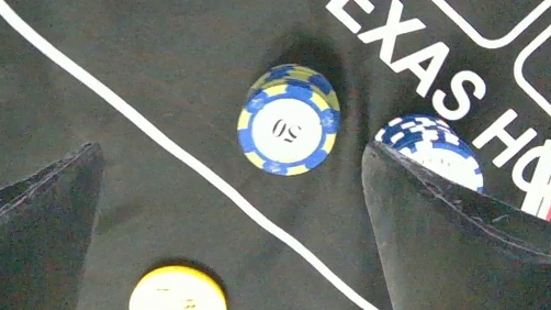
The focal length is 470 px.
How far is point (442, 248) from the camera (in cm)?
9.1
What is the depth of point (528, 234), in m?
0.076
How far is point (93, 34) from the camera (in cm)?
21.0
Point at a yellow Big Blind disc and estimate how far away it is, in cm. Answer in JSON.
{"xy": [179, 299], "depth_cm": 24.4}
